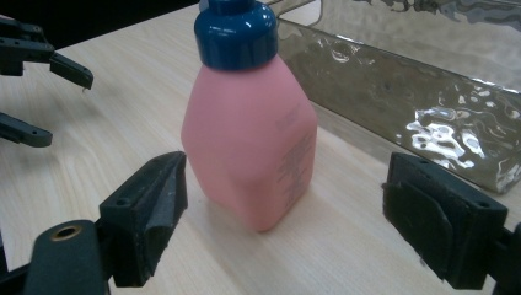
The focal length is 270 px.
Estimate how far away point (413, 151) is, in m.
0.220
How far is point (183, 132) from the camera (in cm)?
15.7
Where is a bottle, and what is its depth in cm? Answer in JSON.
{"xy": [248, 132], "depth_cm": 12.9}
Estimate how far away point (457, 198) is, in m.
0.067
